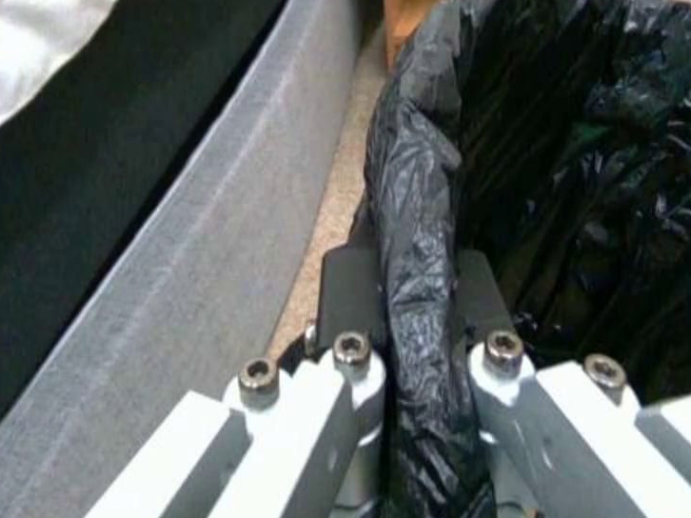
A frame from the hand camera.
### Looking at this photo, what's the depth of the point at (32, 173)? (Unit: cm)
From the viewpoint of this photo, the point at (32, 173) is 28.8 centimetres away.

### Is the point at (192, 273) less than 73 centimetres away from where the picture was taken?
Yep

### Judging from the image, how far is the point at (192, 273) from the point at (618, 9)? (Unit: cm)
A string stretched from the point at (192, 273) to the point at (618, 9) would measure 33.4 centimetres.

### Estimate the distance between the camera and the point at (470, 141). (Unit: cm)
Seen from the camera, the point at (470, 141) lies at a depth of 16.4 centimetres.

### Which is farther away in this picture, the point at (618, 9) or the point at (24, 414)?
Given the point at (618, 9) and the point at (24, 414), the farther one from the lens is the point at (24, 414).

